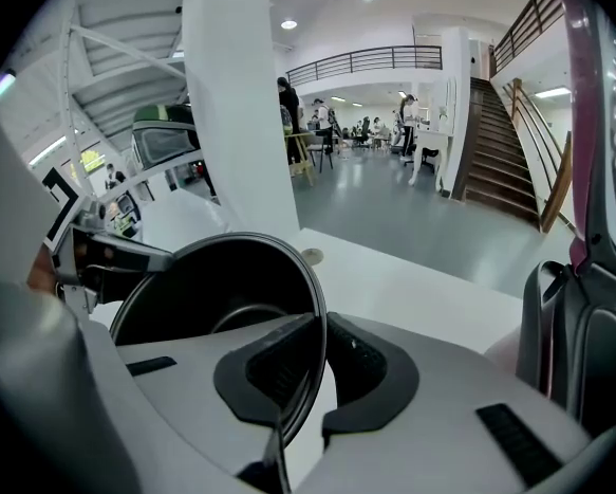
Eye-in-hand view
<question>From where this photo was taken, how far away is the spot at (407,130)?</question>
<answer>8.7 feet.</answer>
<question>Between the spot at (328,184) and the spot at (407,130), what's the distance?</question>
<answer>8.3 feet.</answer>
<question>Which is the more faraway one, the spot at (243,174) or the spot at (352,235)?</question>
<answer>The spot at (352,235).</answer>
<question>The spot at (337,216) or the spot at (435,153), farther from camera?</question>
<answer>The spot at (435,153).</answer>
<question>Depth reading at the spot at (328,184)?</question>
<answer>7.7 feet.</answer>
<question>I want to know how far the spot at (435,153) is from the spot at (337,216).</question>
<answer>8.1 feet.</answer>
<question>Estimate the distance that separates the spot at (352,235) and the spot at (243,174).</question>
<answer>3.6 feet.</answer>
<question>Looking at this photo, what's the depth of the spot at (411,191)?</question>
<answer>5.9 feet.</answer>
